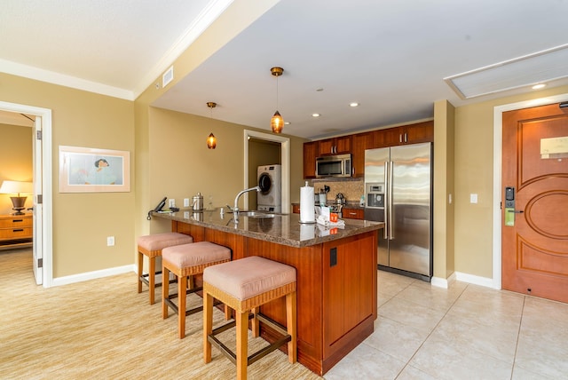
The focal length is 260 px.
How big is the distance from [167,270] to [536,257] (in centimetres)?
400

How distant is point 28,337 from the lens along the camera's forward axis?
6.90ft

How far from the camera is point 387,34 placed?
71.4 inches

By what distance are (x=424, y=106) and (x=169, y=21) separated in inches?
121

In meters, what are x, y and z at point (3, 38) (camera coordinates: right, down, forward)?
(-2.62, -1.41, 2.40)

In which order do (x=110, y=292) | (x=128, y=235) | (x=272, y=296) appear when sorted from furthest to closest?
(x=128, y=235)
(x=110, y=292)
(x=272, y=296)

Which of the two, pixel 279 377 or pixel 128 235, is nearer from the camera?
pixel 279 377

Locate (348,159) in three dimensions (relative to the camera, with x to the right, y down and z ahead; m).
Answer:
(1.15, -0.55, 4.61)

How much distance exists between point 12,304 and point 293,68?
147 inches

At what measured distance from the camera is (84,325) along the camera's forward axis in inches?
90.2

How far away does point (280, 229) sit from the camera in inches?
72.1

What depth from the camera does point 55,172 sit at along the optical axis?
317 centimetres

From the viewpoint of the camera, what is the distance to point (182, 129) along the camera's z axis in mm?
3674

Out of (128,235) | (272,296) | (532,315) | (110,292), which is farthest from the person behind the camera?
(128,235)

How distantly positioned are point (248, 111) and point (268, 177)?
188 centimetres

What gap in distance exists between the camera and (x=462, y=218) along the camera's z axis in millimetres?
3451

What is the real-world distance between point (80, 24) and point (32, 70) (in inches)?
56.3

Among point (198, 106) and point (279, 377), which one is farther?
point (198, 106)

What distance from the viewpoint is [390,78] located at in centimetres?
255

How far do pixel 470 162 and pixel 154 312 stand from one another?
4.12 meters

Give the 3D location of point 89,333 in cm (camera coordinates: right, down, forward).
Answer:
(-164, 121, 217)

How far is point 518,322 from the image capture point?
2.34 meters

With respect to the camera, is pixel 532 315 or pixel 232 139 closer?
pixel 532 315
